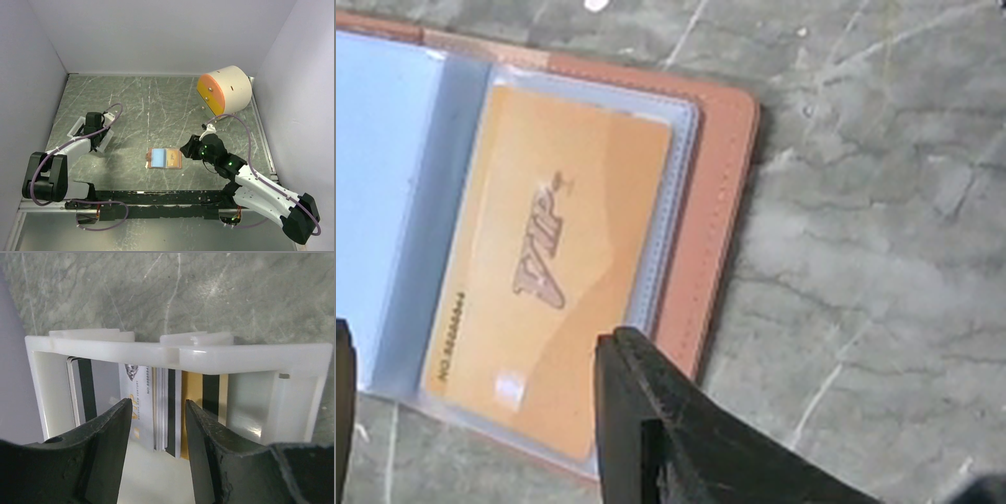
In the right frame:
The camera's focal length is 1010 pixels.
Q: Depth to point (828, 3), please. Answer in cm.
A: 23.7 cm
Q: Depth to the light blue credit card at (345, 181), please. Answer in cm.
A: 27.5 cm
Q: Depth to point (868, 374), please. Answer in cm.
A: 23.4 cm
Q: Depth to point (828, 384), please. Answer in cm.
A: 23.8 cm
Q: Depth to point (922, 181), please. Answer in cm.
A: 23.0 cm
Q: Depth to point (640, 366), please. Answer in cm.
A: 12.4 cm
